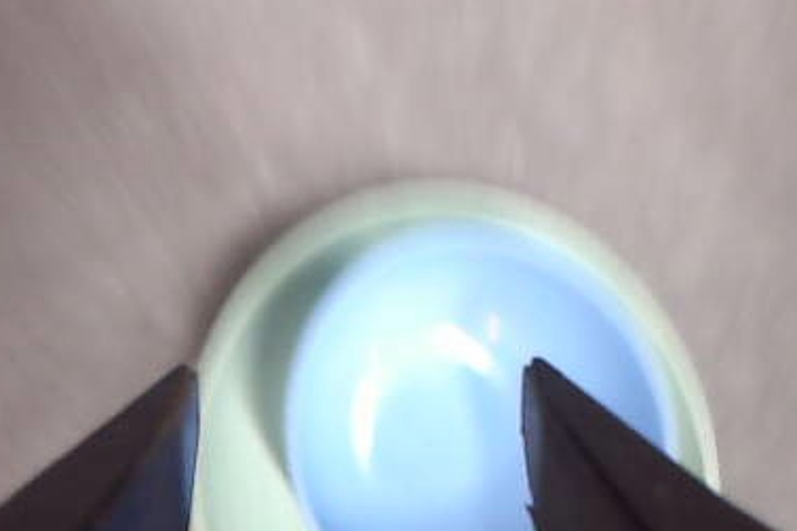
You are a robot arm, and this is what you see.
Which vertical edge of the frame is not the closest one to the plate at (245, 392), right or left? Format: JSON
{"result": "right"}
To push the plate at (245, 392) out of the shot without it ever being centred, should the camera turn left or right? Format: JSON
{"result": "right"}
